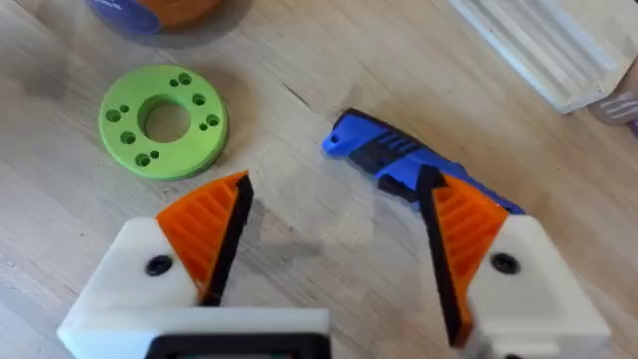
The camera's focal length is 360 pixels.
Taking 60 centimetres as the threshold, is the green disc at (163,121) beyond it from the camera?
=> No
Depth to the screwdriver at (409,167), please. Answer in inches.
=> 10.9 inches
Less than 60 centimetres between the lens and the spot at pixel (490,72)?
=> Yes
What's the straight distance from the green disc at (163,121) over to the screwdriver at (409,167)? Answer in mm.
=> 195 millimetres
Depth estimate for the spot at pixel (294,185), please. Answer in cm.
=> 30.6 centimetres
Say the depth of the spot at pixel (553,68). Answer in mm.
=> 377 millimetres
